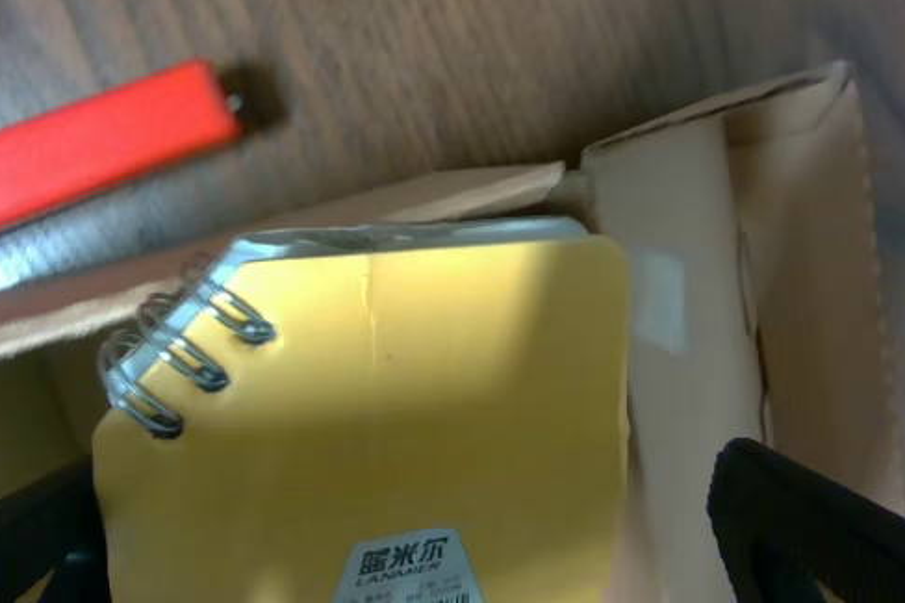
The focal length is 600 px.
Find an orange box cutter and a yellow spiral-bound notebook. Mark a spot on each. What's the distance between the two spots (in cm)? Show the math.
Orange box cutter: at (43, 164), depth ≈ 14.1 cm
Yellow spiral-bound notebook: at (388, 461), depth ≈ 7.9 cm
Difference across the image ≈ 9.9 cm
Depth difference = 14.1 − 7.9 = 6.2 cm
Straight-line distance = √(difference across the image² + depth difference²) = √(9.9² + 6.2²) = 11.7 cm
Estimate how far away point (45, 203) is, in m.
0.14
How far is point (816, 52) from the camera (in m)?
0.23
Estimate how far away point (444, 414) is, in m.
0.08
